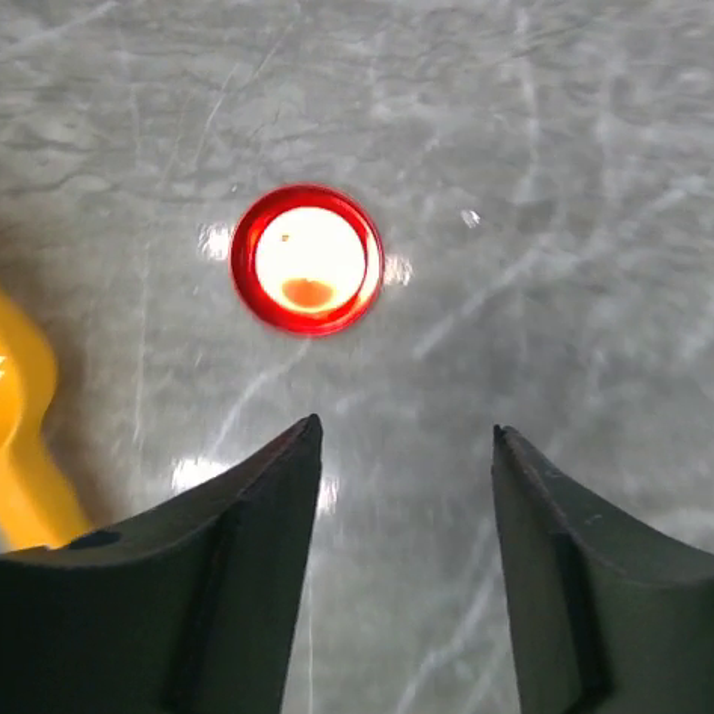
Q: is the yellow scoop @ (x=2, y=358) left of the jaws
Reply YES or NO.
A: YES
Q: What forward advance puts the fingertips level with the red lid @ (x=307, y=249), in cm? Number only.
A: 12.1
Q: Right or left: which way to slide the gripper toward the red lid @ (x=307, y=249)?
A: left
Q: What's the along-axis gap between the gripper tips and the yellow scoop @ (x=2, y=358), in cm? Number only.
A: 5.8
